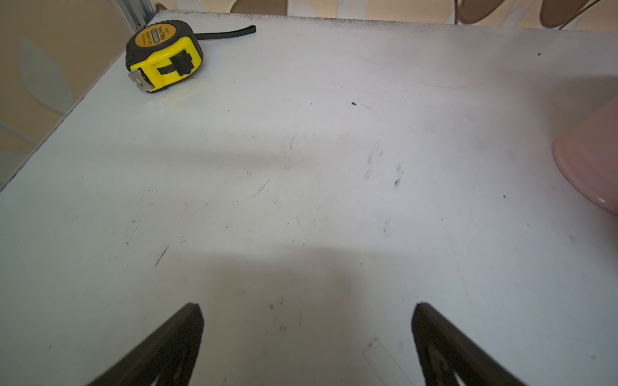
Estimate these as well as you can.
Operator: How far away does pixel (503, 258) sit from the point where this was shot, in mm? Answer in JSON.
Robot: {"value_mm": 147}
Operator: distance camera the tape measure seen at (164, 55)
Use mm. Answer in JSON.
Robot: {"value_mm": 208}
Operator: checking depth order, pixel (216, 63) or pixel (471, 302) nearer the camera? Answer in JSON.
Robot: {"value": "pixel (471, 302)"}
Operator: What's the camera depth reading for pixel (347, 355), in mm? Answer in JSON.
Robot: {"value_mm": 119}
